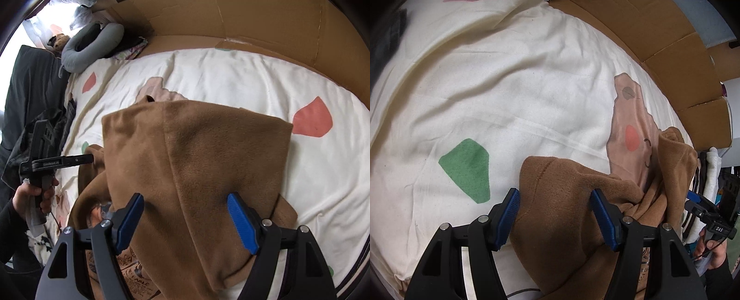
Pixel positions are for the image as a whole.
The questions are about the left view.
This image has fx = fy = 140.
Report the depth value at the cream bed cover at pixel (x=243, y=75). (Unit: inches) Answer: 7.2
Report the depth value at pixel (x=202, y=68). (Unit: inches) Answer: 8.6
Report the depth value at the brown fleece garment at pixel (x=197, y=157). (Unit: inches) Answer: 4.4
Report the depth value at pixel (x=136, y=79). (Unit: inches) Answer: 11.2
Report the depth value at pixel (x=188, y=269). (Unit: inches) Answer: 4.5
Report the depth value at pixel (x=125, y=220). (Unit: inches) Answer: 3.0
